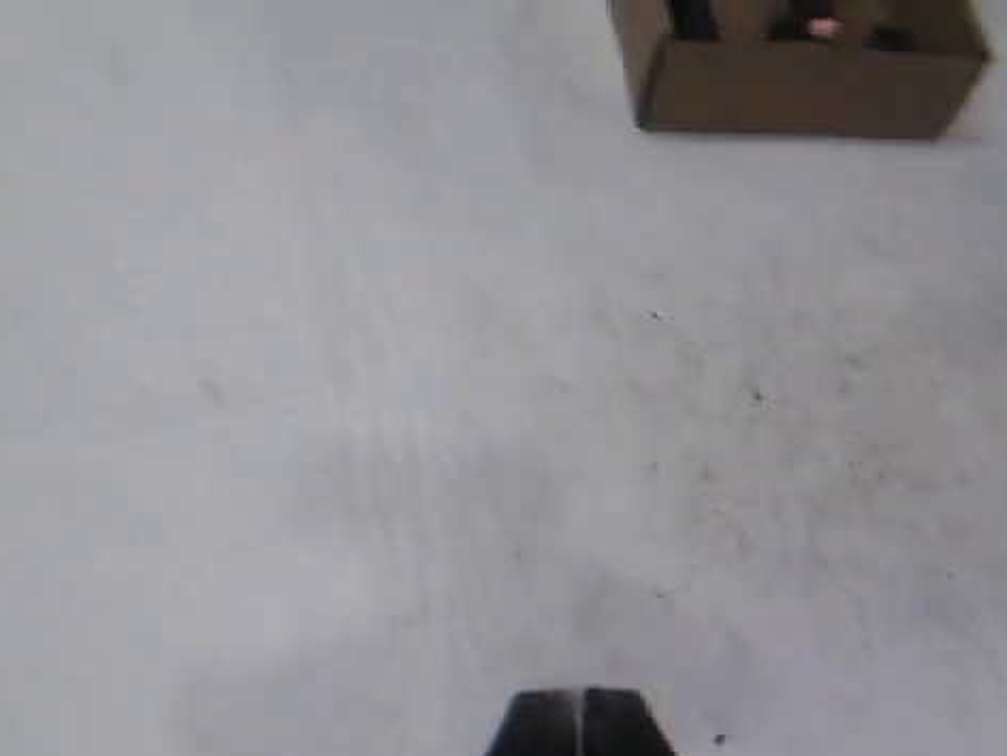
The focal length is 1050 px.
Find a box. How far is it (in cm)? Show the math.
Location: (794, 88)
Opposite edges: (624, 70), (984, 70)
Apparent size = 984 - 624 = 360 px
True size ≈ 16.6 cm
Distance = focal length · true size / apparent size = 1050 · 16.6 / 360 = 48.4 cm
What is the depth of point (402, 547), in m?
0.375
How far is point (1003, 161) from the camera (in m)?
0.511
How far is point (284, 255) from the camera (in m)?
0.424
